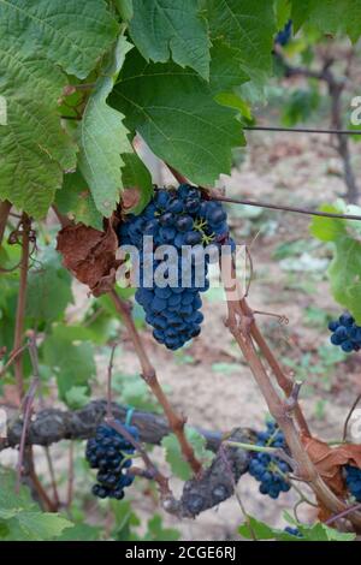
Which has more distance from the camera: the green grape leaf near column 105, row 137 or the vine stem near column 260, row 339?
the vine stem

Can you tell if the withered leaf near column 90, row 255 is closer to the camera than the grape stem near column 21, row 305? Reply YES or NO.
YES

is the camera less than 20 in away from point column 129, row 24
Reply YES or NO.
NO

